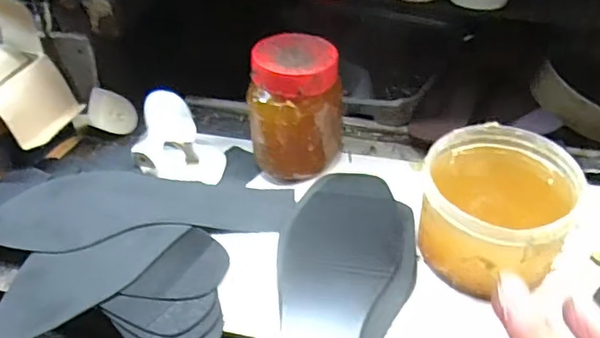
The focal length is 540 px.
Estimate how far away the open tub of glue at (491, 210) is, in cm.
39.1
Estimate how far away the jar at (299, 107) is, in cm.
46.1
